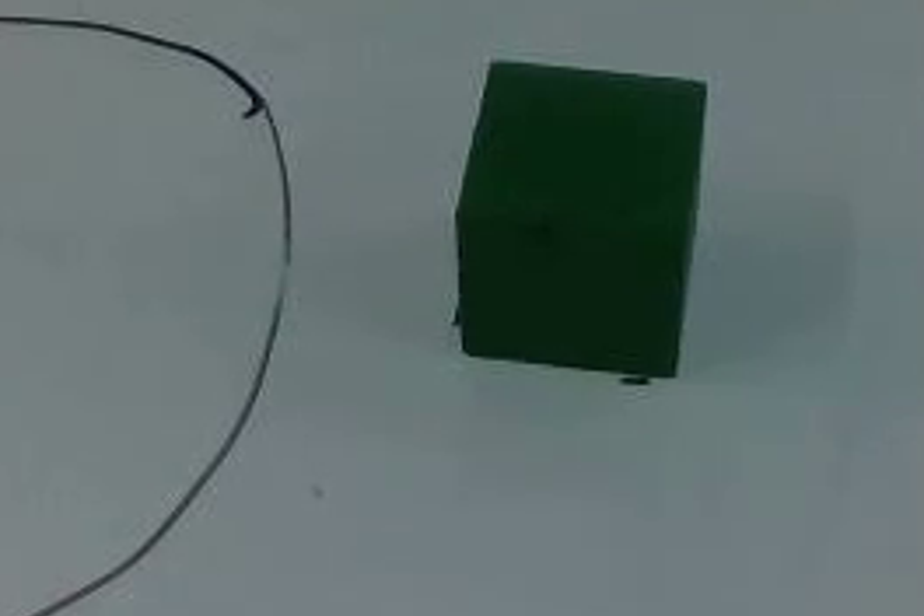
What's the range from the camera to the green cube (cm)?
44.5 centimetres.
How wide do my fingers need to spread to hold the green cube (cm)?
5.0 centimetres.
